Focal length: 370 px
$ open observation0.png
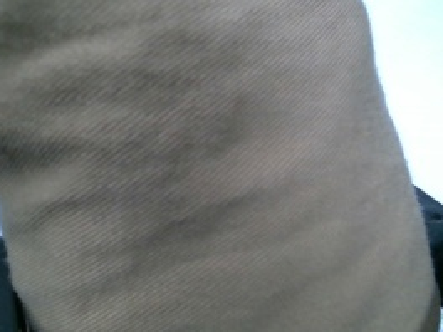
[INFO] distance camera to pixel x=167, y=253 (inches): 2.2
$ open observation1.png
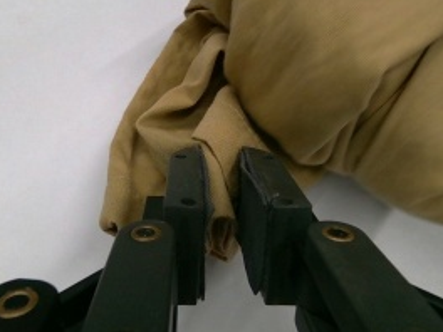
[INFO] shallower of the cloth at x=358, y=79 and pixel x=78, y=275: cloth at x=358, y=79
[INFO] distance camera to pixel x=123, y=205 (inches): 4.1
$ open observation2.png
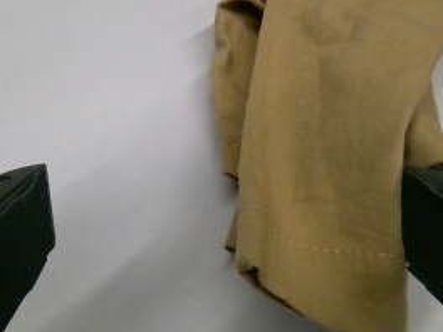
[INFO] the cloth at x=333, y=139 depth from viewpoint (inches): 4.1
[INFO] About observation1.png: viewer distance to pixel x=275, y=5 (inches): 3.5
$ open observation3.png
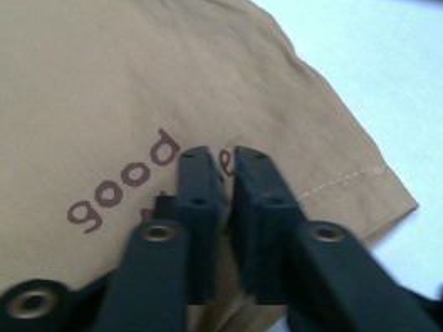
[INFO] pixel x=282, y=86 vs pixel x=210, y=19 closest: pixel x=282, y=86
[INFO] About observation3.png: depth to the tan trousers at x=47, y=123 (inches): 4.9
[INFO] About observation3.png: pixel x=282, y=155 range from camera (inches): 4.6
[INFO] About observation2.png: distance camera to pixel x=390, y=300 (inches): 3.5
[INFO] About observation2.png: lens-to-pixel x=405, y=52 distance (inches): 4.5
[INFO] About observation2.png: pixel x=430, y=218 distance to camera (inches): 3.3
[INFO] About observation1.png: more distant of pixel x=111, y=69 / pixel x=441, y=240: pixel x=111, y=69
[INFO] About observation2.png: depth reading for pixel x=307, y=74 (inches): 4.5
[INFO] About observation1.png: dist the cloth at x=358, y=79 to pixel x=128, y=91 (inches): 4.6
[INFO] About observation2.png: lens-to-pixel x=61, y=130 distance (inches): 5.9
